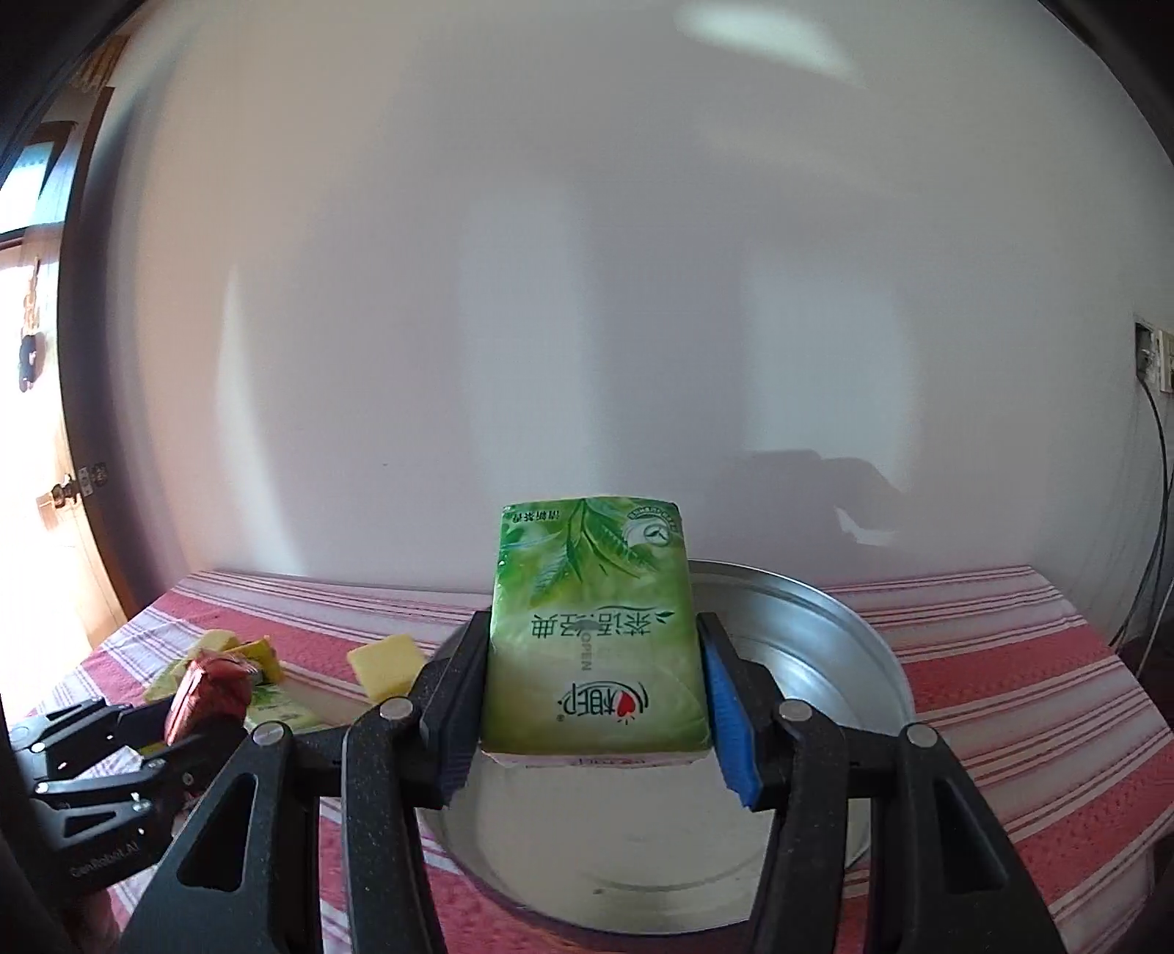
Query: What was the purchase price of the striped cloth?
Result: The price of the striped cloth cannot be determined from the photo.
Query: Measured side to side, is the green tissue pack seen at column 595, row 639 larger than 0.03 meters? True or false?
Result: true
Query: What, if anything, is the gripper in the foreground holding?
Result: A green tissue pack.
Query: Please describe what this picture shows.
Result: A black gripper holds a green package above a large round metal pan on a red-and-white striped cloth, while a second gripper at the left holds a red item near several yellow and green items, with a plain pale wall behind and an open door at the left.
